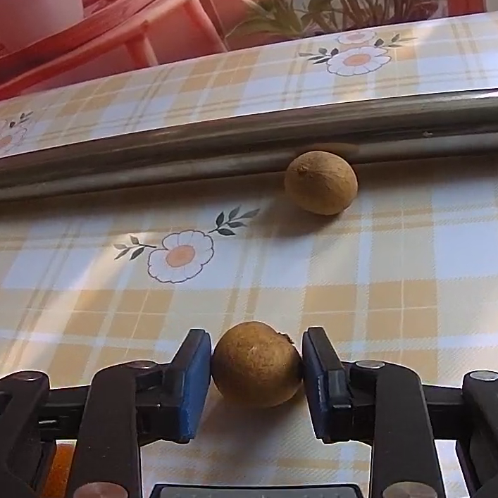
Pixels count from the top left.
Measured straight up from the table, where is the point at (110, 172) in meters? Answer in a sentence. The point at (110, 172) is 0.017 m above the table.
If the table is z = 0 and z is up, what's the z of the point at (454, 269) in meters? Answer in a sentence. Measured up from the table, the point at (454, 269) is at 0.000 m.
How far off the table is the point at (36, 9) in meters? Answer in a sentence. Measured up from the table, the point at (36, 9) is at 0.024 m.
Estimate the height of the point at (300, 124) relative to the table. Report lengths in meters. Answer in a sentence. The point at (300, 124) is 0.027 m above the table.
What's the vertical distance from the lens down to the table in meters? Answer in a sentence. The lens's height over the table is 0.154 m.
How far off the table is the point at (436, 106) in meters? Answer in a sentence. The point at (436, 106) is 0.028 m above the table.
